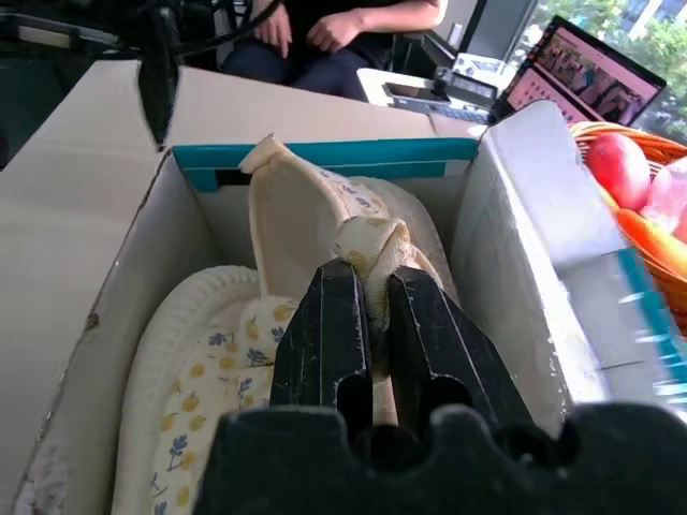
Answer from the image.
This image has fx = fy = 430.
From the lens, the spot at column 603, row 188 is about 42 cm away.
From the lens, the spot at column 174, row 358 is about 17 cm away.
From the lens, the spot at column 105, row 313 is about 15 cm away.
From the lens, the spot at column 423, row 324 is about 7 cm away.
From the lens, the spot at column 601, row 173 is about 43 cm away.
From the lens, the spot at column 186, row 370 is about 17 cm away.
